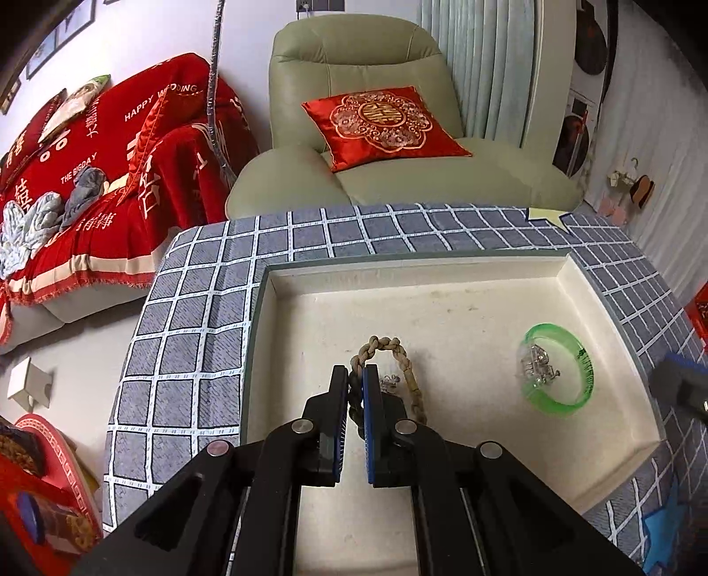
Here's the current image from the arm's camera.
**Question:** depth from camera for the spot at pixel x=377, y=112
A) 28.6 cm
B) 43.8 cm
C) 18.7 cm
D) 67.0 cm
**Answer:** D

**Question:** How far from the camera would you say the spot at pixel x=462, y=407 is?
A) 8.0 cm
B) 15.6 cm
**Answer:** B

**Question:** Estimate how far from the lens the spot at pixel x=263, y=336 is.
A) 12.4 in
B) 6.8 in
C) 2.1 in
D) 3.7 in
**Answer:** B

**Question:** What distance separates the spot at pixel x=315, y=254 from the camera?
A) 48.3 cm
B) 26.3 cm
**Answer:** B

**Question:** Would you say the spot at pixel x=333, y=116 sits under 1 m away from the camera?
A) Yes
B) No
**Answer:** A

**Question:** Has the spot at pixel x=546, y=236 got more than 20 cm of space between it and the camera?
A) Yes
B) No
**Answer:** A

